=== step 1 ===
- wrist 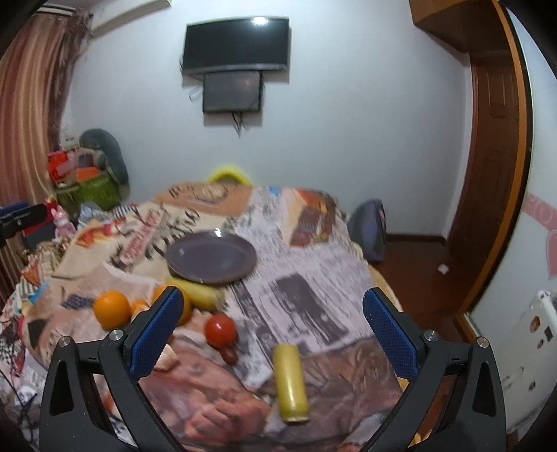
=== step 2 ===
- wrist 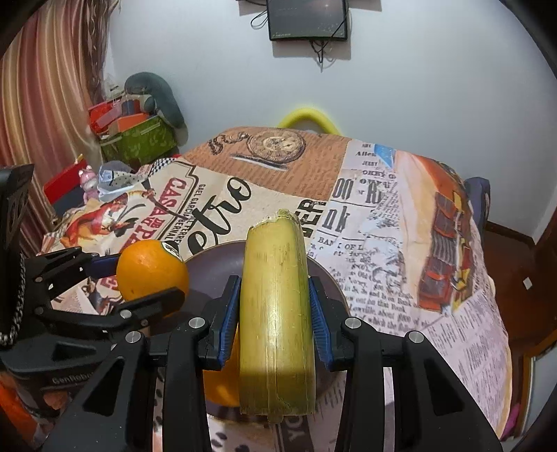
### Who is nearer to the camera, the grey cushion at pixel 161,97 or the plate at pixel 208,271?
the plate

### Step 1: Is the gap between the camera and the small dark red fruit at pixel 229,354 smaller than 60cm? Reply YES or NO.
YES

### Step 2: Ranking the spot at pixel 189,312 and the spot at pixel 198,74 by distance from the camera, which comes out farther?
the spot at pixel 198,74

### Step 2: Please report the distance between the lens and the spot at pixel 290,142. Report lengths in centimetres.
around 46.6cm

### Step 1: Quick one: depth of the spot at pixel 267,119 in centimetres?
around 132.9cm

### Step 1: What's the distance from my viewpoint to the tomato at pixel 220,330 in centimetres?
around 26.4cm

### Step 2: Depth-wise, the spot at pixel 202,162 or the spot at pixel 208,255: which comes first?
the spot at pixel 208,255

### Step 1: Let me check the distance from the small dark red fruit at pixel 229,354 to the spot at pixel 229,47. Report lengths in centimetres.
around 159.6cm

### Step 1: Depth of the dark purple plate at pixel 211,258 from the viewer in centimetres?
around 44.7cm

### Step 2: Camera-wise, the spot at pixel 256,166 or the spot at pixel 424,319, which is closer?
the spot at pixel 424,319

